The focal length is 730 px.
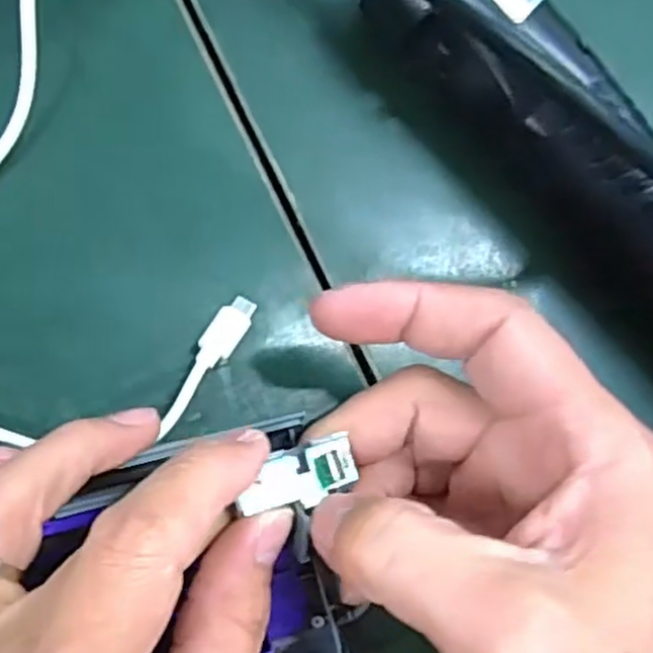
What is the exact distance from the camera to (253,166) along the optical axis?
25.2 centimetres

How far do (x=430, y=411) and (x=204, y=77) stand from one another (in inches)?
5.31

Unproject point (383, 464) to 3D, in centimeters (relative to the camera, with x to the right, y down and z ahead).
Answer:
(1.6, 4.2, 21.1)

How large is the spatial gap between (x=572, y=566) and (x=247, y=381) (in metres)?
0.119

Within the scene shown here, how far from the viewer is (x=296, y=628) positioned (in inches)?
8.38

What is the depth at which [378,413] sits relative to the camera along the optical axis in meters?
0.201

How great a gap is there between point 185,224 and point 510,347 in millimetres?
114

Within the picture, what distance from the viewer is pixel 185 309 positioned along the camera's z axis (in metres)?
0.239

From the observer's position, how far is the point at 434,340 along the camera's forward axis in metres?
0.194

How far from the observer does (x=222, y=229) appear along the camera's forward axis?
9.70 inches

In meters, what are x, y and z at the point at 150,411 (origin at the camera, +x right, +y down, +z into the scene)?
(-0.050, 0.025, 0.198)

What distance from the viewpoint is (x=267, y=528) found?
178 mm

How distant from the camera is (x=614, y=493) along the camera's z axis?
167mm

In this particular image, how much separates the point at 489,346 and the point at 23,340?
0.140m

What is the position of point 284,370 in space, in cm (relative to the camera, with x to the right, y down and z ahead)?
(-1.5, 1.7, 24.2)

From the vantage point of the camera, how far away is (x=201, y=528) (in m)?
0.147

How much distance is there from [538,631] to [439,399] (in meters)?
0.074
